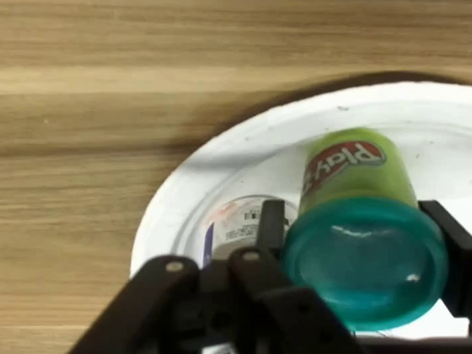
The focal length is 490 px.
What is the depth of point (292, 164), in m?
0.201
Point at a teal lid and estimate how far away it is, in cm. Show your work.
Pixel: (365, 250)
Edge pixels: (310, 208), (431, 306)
Apparent size = √((431 − 310)² + (306 − 208)²) = 156 px
Actual size ≈ 4.8 cm
Depth = focal length × actual size ÷ apparent size = 490 × 4.8 ÷ 156 = 15.1 cm
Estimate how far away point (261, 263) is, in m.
0.121
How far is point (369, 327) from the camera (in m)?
0.155
